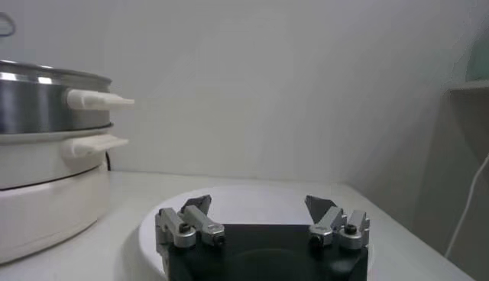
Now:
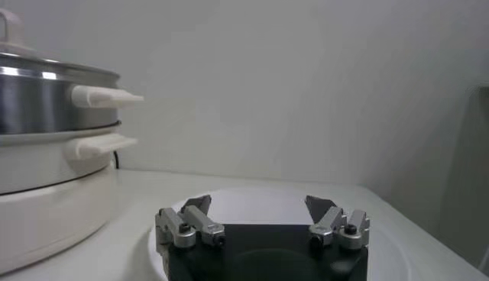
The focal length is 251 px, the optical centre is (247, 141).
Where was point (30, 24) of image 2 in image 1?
[21, 30]
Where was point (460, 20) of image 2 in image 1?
[431, 27]
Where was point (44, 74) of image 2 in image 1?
[40, 79]
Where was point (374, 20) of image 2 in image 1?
[353, 27]
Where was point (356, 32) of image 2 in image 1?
[336, 38]
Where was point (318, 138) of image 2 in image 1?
[303, 138]
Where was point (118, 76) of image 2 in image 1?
[109, 81]
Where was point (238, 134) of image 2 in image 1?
[227, 135]
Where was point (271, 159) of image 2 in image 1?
[258, 159]
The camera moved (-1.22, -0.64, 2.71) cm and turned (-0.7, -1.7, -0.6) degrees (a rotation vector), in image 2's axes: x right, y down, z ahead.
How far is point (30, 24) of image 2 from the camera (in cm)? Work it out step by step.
Same point in image 1: (21, 30)
Lens distortion: small
Without the rotation = (21, 30) rotated by (0.7, 1.7, 0.6) degrees = (34, 27)
Shift in x = 34 - 30 = 4 px, too small to triangulate
Estimated depth ≈ 60.0 cm
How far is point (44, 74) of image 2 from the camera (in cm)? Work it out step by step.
Same point in image 1: (40, 79)
Lens distortion: small
Without the rotation = (40, 79) rotated by (0.7, 1.7, 0.6) degrees = (52, 75)
Shift in x = 52 - 44 = 8 px, too small to triangulate
Estimated depth ≈ 24.9 cm
